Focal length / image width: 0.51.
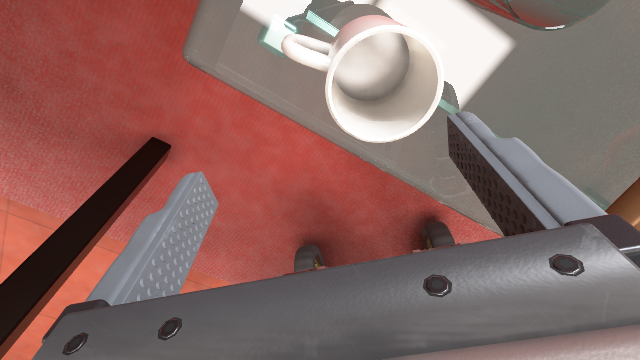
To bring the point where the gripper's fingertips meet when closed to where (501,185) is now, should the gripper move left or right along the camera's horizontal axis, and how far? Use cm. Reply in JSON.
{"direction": "right", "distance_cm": 5.1}

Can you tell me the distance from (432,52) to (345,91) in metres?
0.10

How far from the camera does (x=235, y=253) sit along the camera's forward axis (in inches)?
39.84

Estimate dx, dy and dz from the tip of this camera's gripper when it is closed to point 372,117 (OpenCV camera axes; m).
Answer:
(0.042, -0.044, 0.125)

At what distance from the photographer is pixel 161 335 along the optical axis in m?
0.06

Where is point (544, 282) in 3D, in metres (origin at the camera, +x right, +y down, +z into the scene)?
(0.036, 0.016, 0.053)

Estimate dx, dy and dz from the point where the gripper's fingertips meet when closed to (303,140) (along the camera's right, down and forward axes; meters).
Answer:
(-0.042, -0.088, 0.659)

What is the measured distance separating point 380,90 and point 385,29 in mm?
100

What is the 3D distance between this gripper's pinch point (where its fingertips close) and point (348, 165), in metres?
0.70

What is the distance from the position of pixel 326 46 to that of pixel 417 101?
0.279 ft

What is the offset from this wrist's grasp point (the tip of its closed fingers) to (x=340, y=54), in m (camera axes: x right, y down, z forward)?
(0.011, -0.073, 0.061)

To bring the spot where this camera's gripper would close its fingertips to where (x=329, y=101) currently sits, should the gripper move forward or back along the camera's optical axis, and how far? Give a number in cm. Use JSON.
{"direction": "forward", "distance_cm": 7.7}

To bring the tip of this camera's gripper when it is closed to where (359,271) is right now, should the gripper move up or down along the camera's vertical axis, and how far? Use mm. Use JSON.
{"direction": "down", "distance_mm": 25}

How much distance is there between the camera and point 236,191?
2.924ft

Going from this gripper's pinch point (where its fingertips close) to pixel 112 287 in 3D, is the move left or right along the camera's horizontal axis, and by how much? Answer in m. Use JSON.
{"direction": "left", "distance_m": 0.063}

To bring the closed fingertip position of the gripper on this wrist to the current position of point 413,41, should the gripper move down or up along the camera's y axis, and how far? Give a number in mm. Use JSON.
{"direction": "up", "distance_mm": 94}

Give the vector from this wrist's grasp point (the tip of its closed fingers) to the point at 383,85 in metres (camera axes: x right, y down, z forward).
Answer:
(0.056, -0.078, 0.148)

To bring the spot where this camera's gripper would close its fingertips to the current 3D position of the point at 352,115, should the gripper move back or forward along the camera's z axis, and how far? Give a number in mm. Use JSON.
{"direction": "forward", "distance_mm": 116}

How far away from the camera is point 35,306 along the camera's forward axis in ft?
1.42

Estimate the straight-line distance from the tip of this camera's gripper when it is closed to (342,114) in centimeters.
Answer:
10.8
